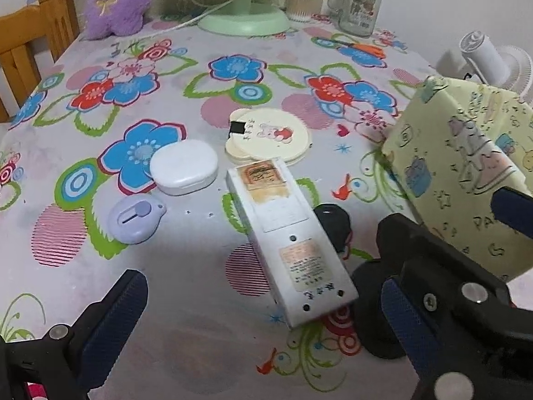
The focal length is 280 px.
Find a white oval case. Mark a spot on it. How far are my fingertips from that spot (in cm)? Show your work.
Where the fingertips would meet: at (262, 265), depth ≈ 13.1 cm
White oval case: at (184, 167), depth ≈ 20.8 cm
Forward = object depth - fingertip depth = 20.8 - 13.1 = 7.7 cm
Right of the fingertips ≈ -5.9 cm
Down from the fingertips ≈ -5.3 cm
Straight-line distance = sqrt(forward^2 + right^2 + down^2) = sqrt(7.7^2 + (-5.9)^2 + (-5.3)^2) = 11.1 cm
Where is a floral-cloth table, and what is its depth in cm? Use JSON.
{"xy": [214, 399], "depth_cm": 12.6}
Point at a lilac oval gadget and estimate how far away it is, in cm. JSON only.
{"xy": [136, 218], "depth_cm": 18.5}
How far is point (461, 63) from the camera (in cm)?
70.4
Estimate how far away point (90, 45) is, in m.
0.398
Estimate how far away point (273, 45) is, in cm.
40.0
